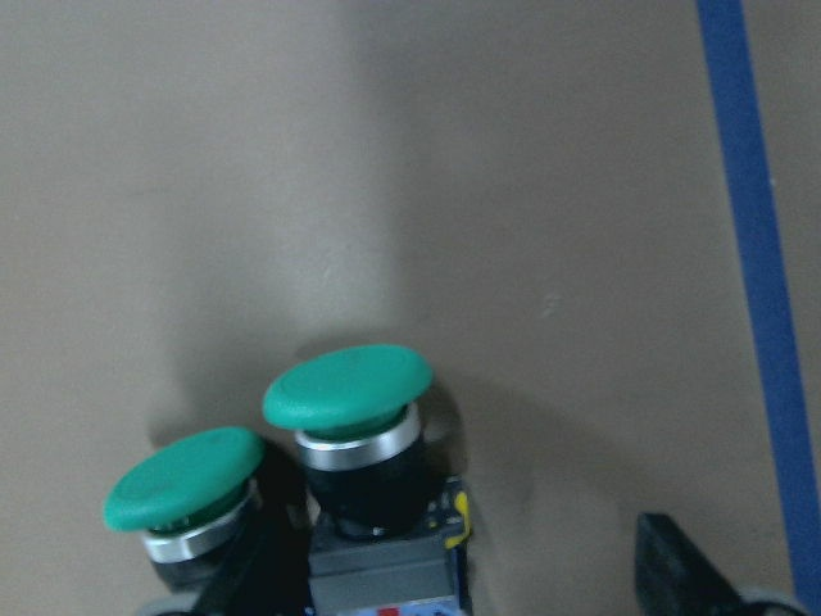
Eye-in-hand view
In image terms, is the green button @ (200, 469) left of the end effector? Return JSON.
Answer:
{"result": true}
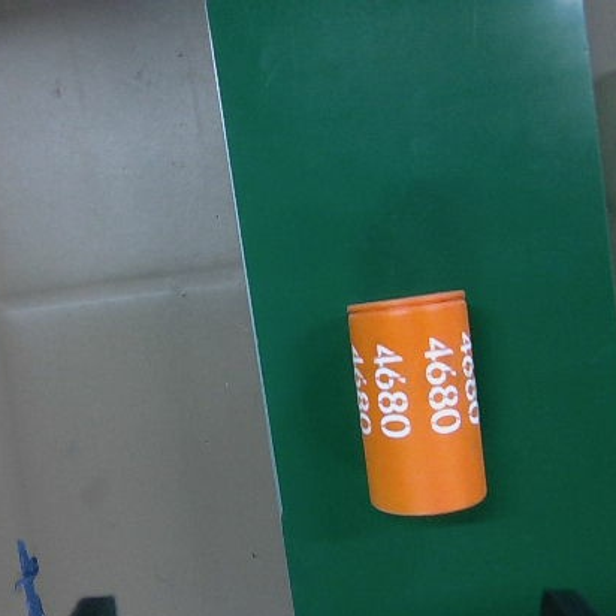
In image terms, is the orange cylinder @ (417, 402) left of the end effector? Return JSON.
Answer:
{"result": false}
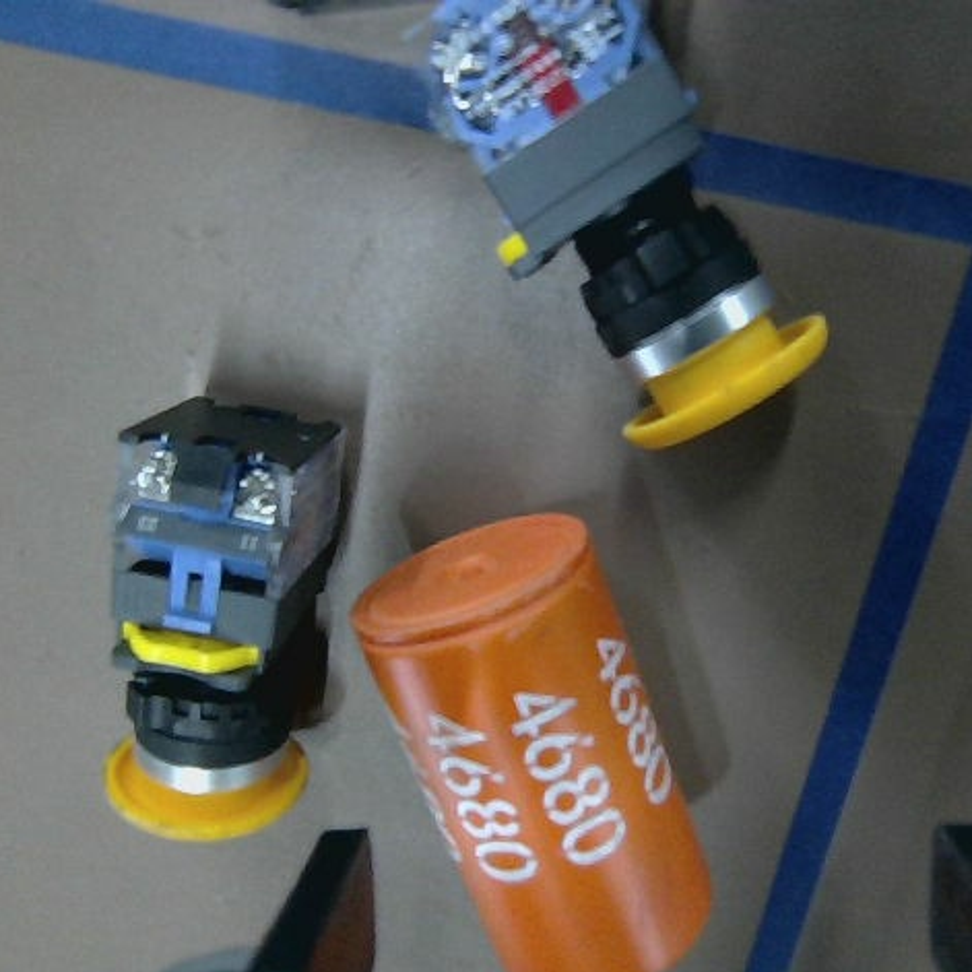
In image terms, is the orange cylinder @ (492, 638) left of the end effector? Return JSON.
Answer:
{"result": true}
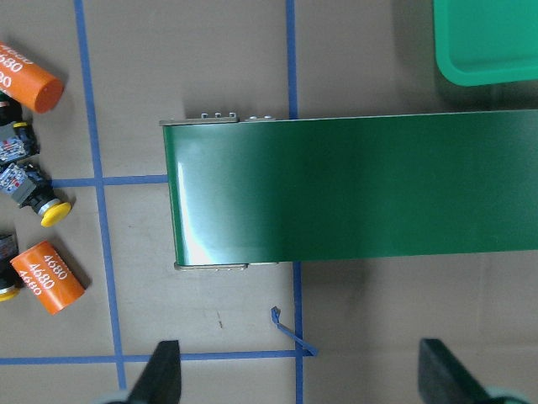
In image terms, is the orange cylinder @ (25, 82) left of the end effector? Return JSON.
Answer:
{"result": true}
